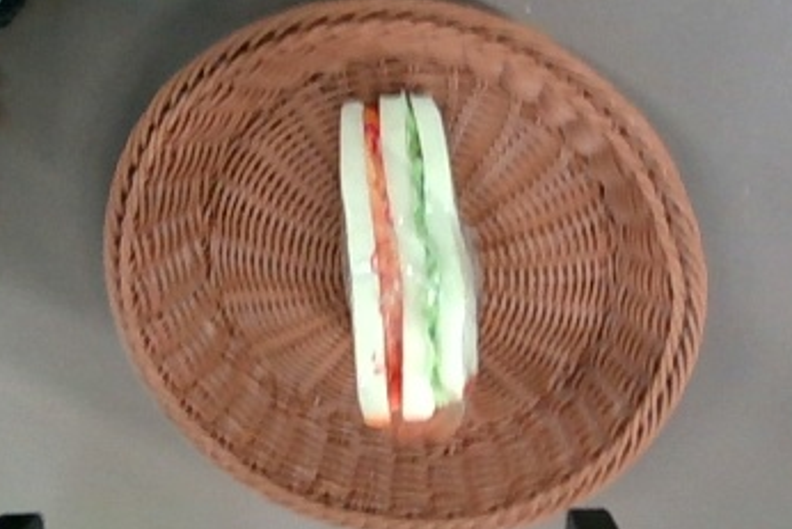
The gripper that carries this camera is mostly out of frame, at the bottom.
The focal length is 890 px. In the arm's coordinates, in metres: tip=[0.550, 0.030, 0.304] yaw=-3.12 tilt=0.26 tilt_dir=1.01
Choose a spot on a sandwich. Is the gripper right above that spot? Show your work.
Sandwich: at (408, 259)
Spot straight below the gripper: (476, 117)
Offset right in the image ≈ -0.023 m
Offset up in the image ≈ -0.045 m
Image right, in the arm's axes = (cos(yaw), sin(yaw)) = (cos(-3.12), sin(-3.12)) = (-1.000, -0.022)
Image up, in the arm's axes = (-sin(yaw), cos(yaw)) = (0.022, -1.000)
Move = offset right * image right + offset up * image up = -0.023 * (-1.000, -0.022) + (-0.045) * (0.022, -1.000) = (0.022, 0.046) m
New position = tip + move = (0.550, 0.030) + (0.022, 0.046) = (0.572, 0.076) m
Length of the move = sqrt(0.022^2 + 0.046^2) = 0.051 m
Lined up (within 0.02 m)? 0.051 >= 0.02, so no
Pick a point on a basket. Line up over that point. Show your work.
Basket: at (575, 159)
Spot straight below the gripper: (476, 117)
Offset right in the image ≈ 0.048 m
Offset up in the image ≈ -0.020 m
Image right, in the arm's axes = (cos(yaw), sin(yaw)) = (cos(-3.12), sin(-3.12)) = (-1.000, -0.022)
Image up, in the arm's axes = (-sin(yaw), cos(yaw)) = (0.022, -1.000)
Move = offset right * image right + offset up * image up = 0.048 * (-1.000, -0.022) + (-0.020) * (0.022, -1.000) = (-0.048, 0.019) m
New position = tip + move = (0.550, 0.030) + (-0.048, 0.019) = (0.502, 0.049) m
Length of the move = sqrt((-0.048)^2 + 0.019^2) = 0.052 m
Already lined up (within 0.02 m)? 0.052 >= 0.02, so no
